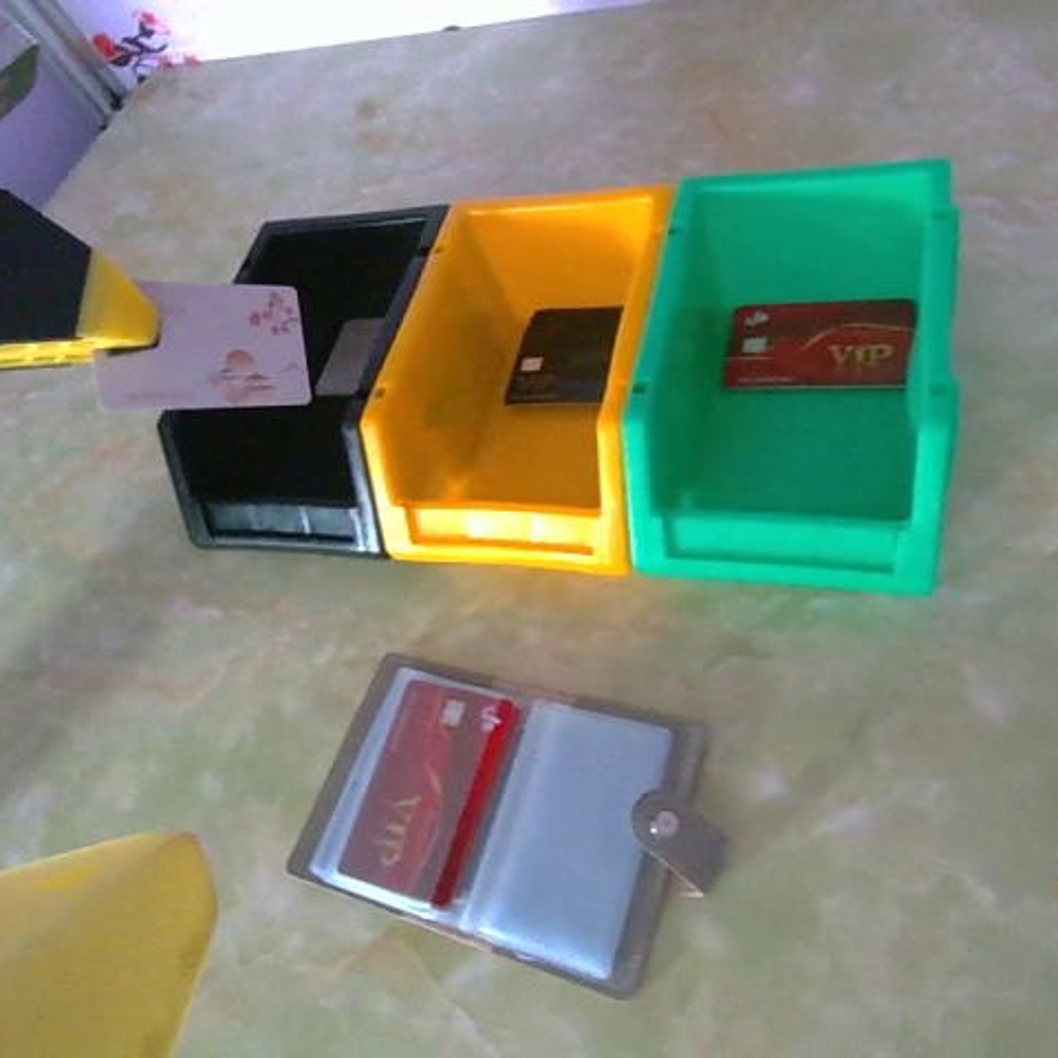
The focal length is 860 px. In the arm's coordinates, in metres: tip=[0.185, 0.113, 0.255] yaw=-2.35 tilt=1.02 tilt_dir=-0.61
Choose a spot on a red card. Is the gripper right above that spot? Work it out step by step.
Red card: pixel (422, 796)
Spot straight below the gripper: (839, 998)
Error right in the picture: about -0.159 m
Error up in the picture: about 0.080 m
Picture right, in the arm's axes = (cos(yaw), sin(yaw)) = (cos(-2.35), sin(-2.35)) = (-0.703, -0.711)
Picture up, in the arm's axes = (-sin(yaw), cos(yaw)) = (0.711, -0.703)
Move = error right * picture right + error up * picture up = -0.159 * (-0.703, -0.711) + 0.080 * (0.711, -0.703) = (0.169, 0.057) m
Target = tip + move = (0.185, 0.113) + (0.169, 0.057) = (0.354, 0.170) m
Distance to move = sqrt(0.169^2 + 0.057^2) = 0.178 m
Lined up (within 0.02 m)? 0.178 >= 0.02, so no
